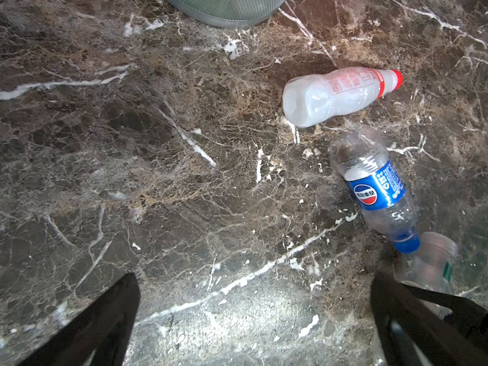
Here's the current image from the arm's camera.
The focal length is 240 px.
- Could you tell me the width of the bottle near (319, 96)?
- 5.2 cm.
